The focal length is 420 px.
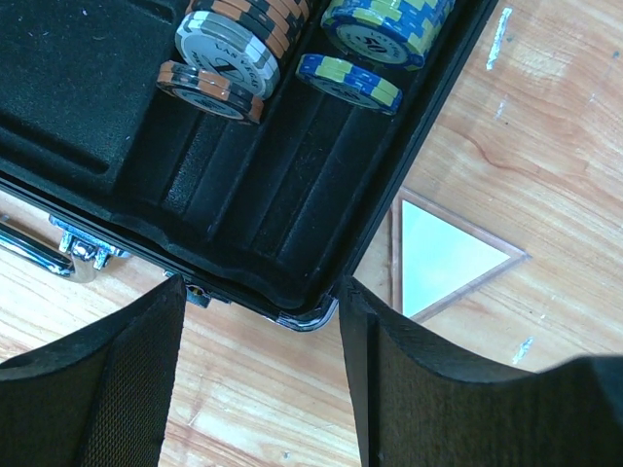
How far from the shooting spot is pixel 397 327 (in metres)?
0.098

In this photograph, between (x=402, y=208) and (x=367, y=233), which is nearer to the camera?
(x=367, y=233)

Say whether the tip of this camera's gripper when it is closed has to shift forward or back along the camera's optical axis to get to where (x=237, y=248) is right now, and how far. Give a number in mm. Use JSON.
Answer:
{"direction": "forward", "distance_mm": 28}

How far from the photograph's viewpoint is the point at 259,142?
162 millimetres

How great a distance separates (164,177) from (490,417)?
15.7cm

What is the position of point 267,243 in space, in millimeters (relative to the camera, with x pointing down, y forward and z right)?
(4, 182, -20)

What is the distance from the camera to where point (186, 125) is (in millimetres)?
172

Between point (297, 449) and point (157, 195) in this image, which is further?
point (297, 449)

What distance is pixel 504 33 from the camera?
0.184 meters

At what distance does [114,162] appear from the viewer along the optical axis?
0.156 meters

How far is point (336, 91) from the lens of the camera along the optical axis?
0.155 metres

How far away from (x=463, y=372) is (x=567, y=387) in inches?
1.23

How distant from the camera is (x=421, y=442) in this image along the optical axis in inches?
2.56

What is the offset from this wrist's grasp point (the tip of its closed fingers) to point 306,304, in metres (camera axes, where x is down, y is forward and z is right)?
(0.009, 0.014, 0.015)

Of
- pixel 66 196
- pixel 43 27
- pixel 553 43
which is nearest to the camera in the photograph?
pixel 66 196

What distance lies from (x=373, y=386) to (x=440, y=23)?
0.120m

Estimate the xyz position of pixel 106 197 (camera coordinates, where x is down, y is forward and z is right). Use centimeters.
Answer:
(-1.4, 15.4, -7.8)

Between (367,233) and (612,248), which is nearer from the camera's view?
(367,233)

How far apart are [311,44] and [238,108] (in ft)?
0.136

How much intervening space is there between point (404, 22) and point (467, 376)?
4.47 inches

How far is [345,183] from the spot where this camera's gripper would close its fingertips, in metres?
0.055

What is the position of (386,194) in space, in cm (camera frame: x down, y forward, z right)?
(-1.5, 15.6, 2.7)

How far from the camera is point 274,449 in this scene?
0.681 ft

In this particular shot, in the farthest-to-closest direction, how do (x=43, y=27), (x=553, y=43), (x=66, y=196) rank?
(x=553, y=43), (x=43, y=27), (x=66, y=196)

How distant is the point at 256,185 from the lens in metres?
0.177

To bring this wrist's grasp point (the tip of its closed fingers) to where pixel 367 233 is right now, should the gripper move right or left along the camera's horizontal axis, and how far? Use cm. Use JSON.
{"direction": "right", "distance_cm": 3.8}

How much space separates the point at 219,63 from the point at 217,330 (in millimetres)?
118
